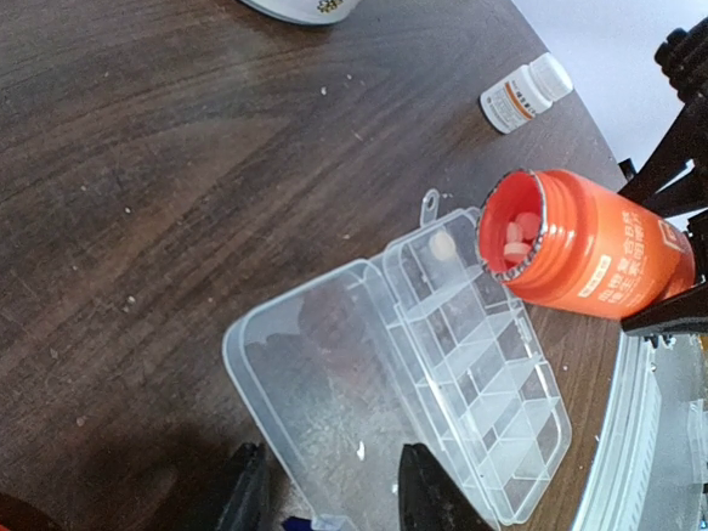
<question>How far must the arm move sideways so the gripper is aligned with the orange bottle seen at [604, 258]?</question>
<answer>9.5 centimeters to the right.</answer>
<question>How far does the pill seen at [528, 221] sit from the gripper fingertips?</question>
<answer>10.1 centimeters.</answer>
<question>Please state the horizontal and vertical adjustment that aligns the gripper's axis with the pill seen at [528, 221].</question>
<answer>6.8 centimeters to the right, then 4.2 centimeters up.</answer>
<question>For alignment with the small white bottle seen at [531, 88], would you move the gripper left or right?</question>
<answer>Right.</answer>
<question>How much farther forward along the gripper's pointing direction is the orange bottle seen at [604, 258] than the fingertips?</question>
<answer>4.9 centimeters.</answer>
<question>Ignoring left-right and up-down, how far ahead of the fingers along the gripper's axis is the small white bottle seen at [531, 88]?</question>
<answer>17.9 centimeters.</answer>
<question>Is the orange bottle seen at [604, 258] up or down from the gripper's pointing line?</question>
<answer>Up.</answer>
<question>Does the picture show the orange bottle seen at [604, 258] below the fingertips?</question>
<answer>No.</answer>
